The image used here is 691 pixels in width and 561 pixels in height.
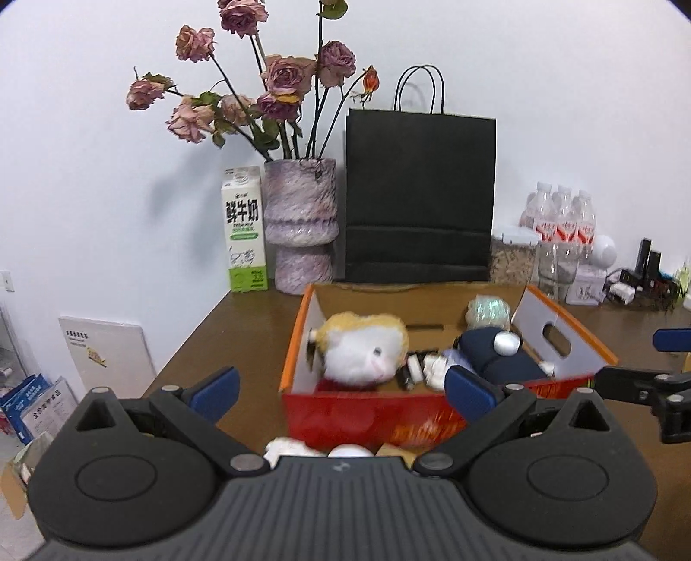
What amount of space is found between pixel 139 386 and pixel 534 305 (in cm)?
106.6

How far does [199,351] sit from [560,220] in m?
0.715

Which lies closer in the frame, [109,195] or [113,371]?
[109,195]

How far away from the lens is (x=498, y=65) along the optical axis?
1.610 ft

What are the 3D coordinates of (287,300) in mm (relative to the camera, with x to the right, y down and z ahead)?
(-97, 21, 562)

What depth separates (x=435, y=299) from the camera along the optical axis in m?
0.445

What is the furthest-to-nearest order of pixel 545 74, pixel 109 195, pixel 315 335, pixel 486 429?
pixel 109 195, pixel 545 74, pixel 315 335, pixel 486 429

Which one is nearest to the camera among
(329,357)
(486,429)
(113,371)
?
(486,429)

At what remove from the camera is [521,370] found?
29.9cm

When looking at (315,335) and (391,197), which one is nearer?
(315,335)

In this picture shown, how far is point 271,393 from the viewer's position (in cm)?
33.5

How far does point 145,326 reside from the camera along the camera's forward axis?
0.777 meters

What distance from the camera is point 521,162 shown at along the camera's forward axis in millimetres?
567

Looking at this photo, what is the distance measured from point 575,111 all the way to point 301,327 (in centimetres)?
73.9

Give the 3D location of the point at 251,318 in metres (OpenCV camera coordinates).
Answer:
(-0.146, 0.047, 0.503)

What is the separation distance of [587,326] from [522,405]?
0.524 meters

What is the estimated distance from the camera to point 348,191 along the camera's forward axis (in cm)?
51.3

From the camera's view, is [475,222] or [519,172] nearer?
[475,222]

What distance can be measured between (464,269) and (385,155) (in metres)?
0.241

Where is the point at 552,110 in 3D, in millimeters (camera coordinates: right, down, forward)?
(455, -388, 512)

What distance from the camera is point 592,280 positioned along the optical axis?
511 millimetres

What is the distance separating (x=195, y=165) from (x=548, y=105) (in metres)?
0.784

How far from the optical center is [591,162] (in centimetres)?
54.1
